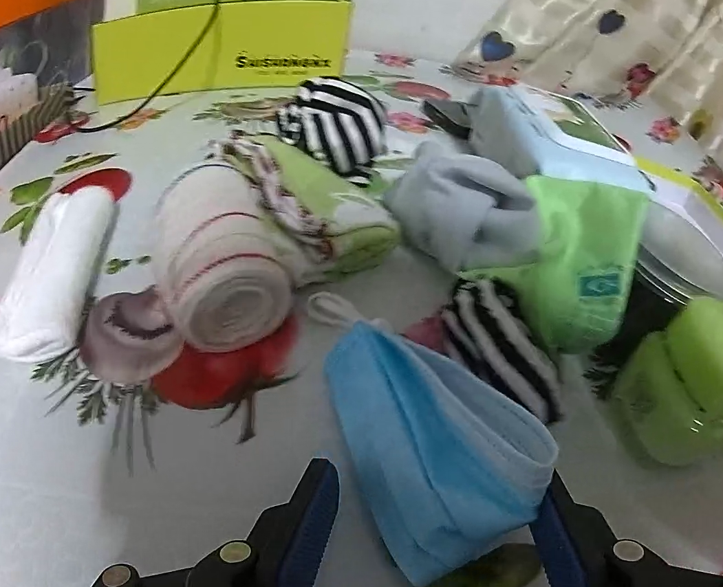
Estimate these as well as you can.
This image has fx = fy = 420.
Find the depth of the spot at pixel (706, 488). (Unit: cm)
12.6 centimeters.
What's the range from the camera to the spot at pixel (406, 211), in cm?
19.3 centimeters.
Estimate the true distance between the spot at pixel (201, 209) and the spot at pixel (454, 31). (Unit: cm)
53.5 centimeters.
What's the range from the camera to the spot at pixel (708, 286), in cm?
13.7 centimeters.
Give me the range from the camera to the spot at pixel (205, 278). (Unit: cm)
12.9 centimeters.
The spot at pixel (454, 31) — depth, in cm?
51.2 centimeters.
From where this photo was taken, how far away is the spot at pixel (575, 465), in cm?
13.4 centimeters.
